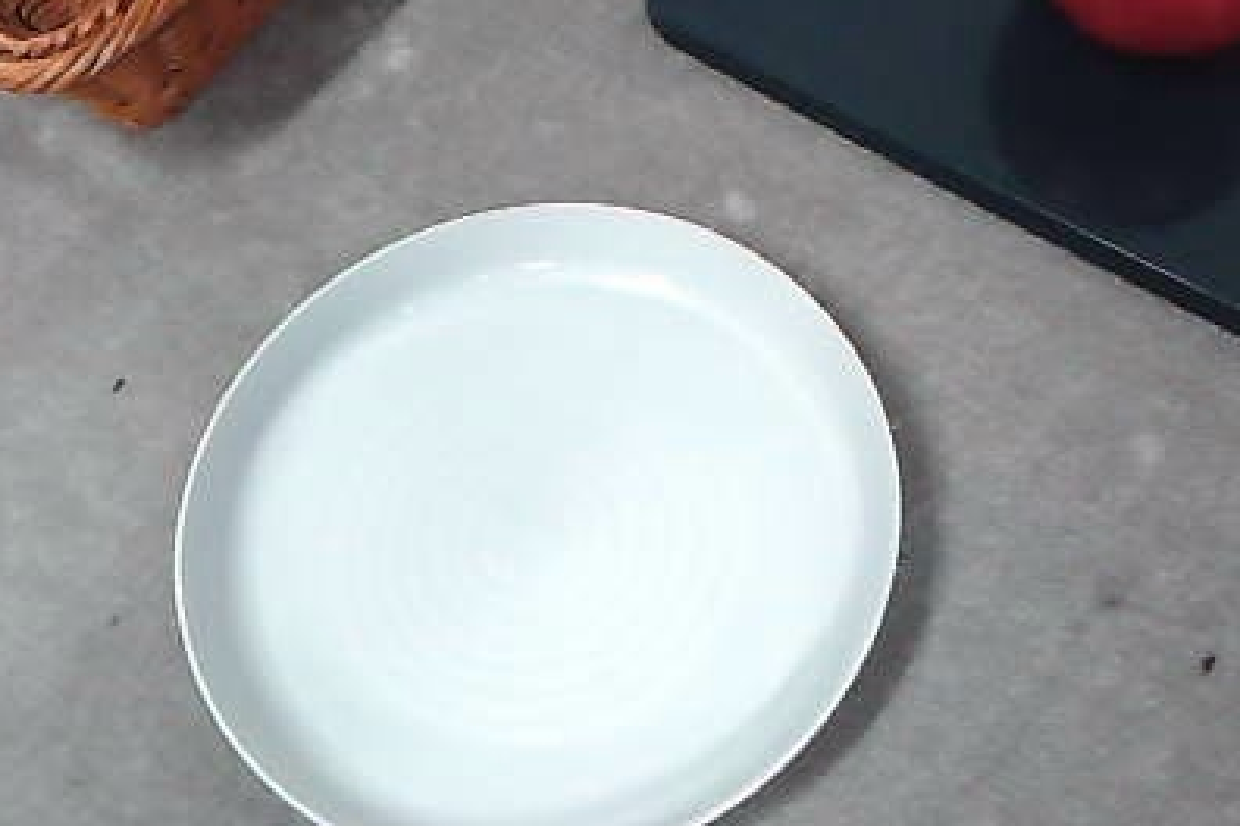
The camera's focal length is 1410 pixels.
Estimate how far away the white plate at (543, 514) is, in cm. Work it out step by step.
Real size ≈ 18.4 cm
Opposite edges: (180, 539), (897, 539)
Size in the image = 897 - 180 = 717 px
Distance = focal length * real size / size in the image = 1410 * 18.4 / 717 = 36.2 cm
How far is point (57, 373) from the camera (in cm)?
43.3
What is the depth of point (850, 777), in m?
0.330
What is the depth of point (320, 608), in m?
0.375
